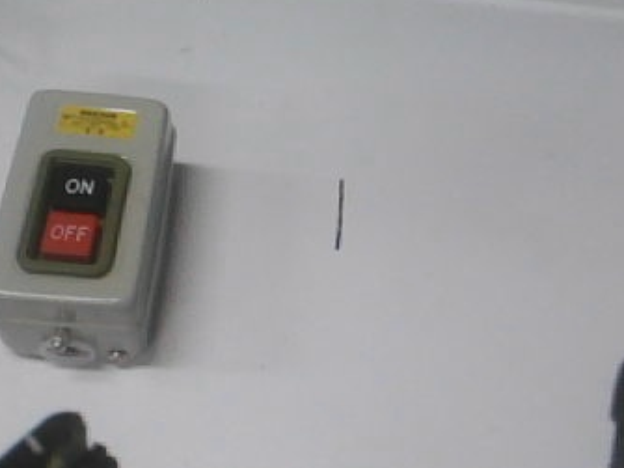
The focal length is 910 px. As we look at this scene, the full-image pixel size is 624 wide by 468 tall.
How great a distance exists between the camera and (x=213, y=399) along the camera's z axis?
361mm

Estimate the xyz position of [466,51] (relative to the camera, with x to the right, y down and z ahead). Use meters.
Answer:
(0.080, -0.094, 0.470)

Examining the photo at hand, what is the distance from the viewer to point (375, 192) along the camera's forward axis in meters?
0.419

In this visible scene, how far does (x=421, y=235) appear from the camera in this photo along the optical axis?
0.409 metres

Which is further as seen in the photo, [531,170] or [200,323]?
[531,170]

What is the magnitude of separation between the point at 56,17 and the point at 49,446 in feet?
1.281

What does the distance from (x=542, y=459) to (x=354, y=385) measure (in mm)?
79

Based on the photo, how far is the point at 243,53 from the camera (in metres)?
0.455

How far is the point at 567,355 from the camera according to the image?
38.4cm

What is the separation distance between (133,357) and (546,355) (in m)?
0.170

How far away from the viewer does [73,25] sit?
45.5 centimetres

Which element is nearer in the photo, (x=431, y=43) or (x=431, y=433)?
(x=431, y=433)

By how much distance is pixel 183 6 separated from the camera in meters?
0.468

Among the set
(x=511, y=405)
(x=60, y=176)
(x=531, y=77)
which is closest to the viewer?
(x=60, y=176)

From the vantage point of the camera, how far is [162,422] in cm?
35.5

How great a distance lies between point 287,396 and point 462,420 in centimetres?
7.0

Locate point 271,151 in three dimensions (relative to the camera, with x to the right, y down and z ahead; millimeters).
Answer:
(-19, -38, 426)

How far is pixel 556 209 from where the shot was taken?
16.66 inches

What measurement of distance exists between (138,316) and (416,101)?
187 mm

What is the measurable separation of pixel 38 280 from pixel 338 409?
12.4 centimetres

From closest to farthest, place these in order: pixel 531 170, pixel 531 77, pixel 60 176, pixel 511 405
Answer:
pixel 60 176 < pixel 511 405 < pixel 531 170 < pixel 531 77

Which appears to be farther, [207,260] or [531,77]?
[531,77]

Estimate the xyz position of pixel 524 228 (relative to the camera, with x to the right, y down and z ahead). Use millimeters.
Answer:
(97, -3, 416)
